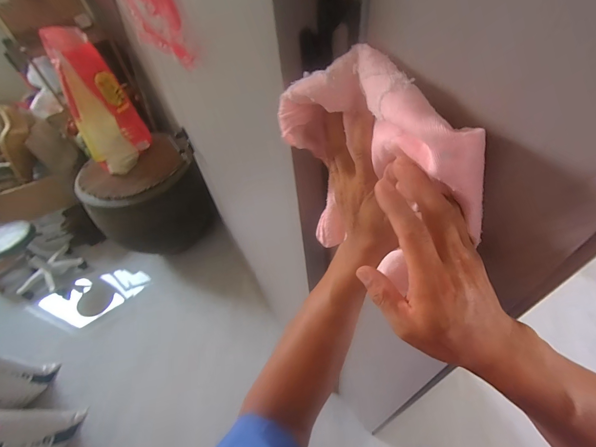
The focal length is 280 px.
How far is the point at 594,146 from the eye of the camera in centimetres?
16.6

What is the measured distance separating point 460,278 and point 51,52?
5.675 feet

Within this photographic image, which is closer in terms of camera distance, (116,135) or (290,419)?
(290,419)

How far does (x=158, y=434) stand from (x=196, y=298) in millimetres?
740

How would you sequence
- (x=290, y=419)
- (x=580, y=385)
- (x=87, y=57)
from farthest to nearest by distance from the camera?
(x=87, y=57), (x=290, y=419), (x=580, y=385)

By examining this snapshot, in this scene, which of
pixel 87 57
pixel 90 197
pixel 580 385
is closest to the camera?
pixel 580 385

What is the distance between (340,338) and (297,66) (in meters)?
0.304

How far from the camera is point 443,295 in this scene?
0.209 m

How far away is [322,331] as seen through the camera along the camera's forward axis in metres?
0.320

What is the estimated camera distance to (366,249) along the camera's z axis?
31.8 cm

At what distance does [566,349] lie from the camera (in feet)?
6.283

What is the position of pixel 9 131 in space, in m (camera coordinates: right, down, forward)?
(-1.790, -0.573, 1.754)

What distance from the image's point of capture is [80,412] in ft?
4.938

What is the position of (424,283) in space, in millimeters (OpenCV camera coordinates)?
(95, 45, 211)

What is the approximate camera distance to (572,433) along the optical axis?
0.726 ft

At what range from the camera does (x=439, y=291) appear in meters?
0.209

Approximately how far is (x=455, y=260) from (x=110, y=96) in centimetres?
162.9

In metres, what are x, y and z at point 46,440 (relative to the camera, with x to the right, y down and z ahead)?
(-1.177, 1.020, 1.325)

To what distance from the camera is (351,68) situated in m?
0.251

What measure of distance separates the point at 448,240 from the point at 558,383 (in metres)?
0.143

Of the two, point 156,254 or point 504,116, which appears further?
point 156,254

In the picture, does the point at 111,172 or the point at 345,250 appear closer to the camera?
the point at 345,250

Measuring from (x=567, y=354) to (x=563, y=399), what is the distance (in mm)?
2418
